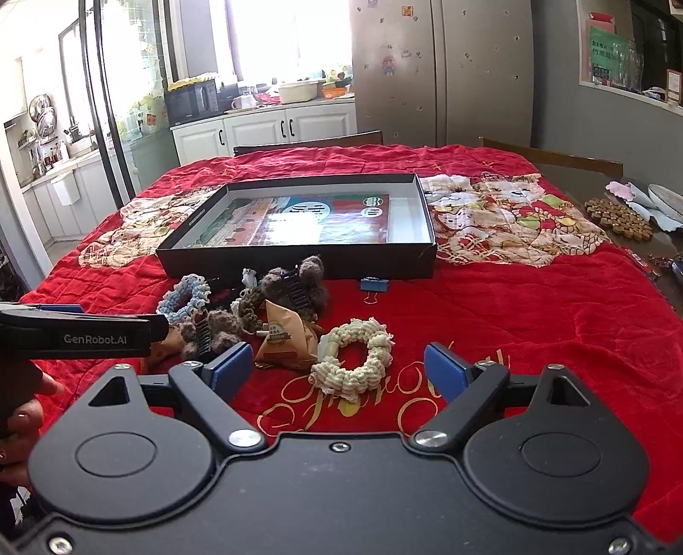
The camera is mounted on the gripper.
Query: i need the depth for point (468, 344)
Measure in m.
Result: Roughly 0.239 m
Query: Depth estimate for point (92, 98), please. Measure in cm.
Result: Roughly 124.8 cm
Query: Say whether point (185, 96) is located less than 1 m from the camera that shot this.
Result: No
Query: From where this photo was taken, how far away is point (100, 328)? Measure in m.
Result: Roughly 0.123 m
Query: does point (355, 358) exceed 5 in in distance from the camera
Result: Yes
